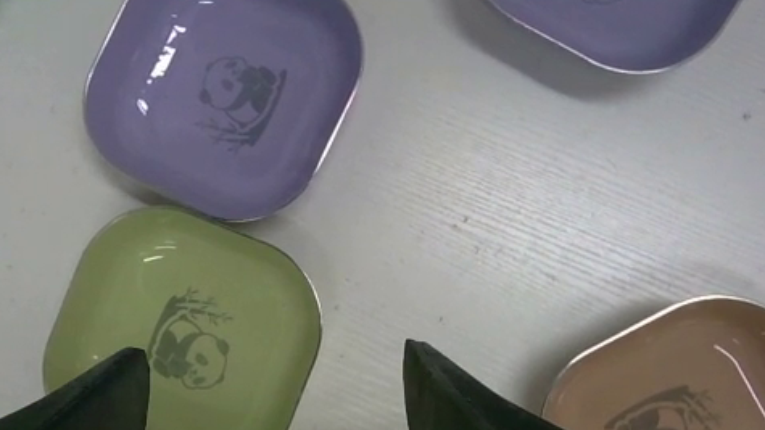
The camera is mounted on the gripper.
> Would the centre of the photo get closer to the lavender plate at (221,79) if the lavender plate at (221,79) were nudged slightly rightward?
yes
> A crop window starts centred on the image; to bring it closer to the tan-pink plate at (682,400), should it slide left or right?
right
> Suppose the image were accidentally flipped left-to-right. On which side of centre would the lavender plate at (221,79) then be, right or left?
right
